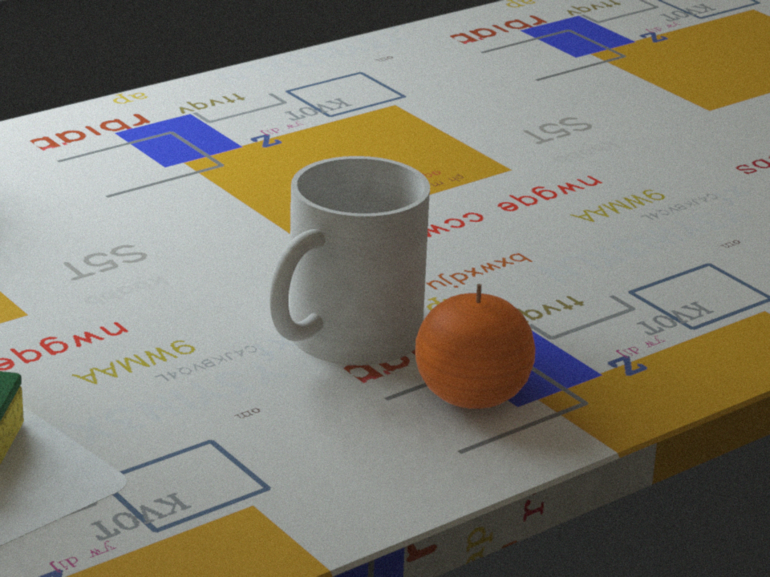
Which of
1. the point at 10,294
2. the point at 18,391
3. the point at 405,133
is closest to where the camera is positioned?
the point at 18,391

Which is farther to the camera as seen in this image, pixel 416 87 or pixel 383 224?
pixel 416 87

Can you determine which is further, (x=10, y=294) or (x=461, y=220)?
(x=461, y=220)

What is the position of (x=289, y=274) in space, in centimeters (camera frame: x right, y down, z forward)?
(-4.9, -0.7, 106.8)

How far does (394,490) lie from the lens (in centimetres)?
101.1

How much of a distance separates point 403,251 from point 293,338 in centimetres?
7.4

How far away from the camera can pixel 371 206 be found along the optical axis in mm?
1149

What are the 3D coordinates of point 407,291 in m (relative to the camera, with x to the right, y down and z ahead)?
(0.012, 0.002, 1.107)

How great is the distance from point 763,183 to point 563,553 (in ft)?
3.475

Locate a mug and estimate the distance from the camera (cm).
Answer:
[354, 260], 108.6 cm

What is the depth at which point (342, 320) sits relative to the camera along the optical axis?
110.4cm

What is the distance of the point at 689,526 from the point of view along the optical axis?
238.4 centimetres

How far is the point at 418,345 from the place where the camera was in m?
1.069

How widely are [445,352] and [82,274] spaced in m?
0.255

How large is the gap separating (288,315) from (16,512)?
18.2 centimetres

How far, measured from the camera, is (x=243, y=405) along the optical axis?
1.076m

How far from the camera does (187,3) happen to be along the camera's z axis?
3.812 meters

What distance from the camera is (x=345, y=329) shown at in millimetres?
1106
